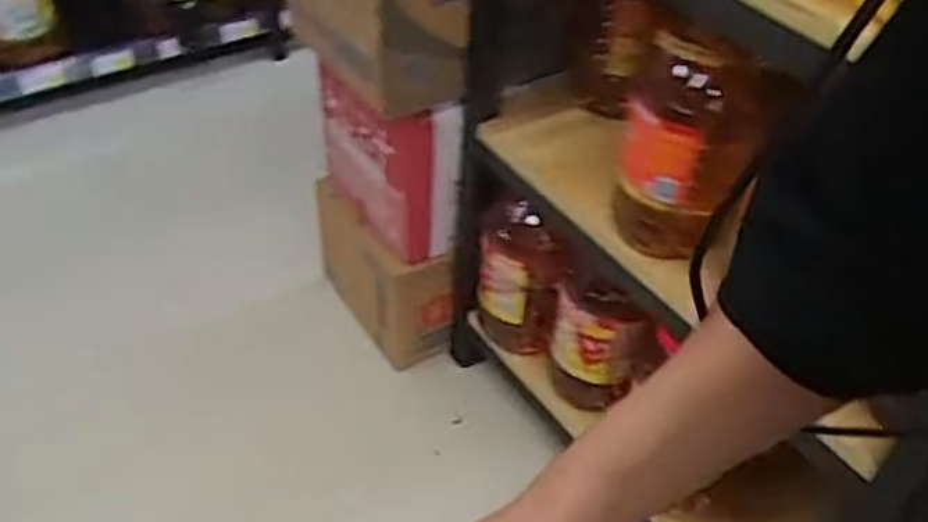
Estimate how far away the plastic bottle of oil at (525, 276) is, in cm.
140.6
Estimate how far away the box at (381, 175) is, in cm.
146.3
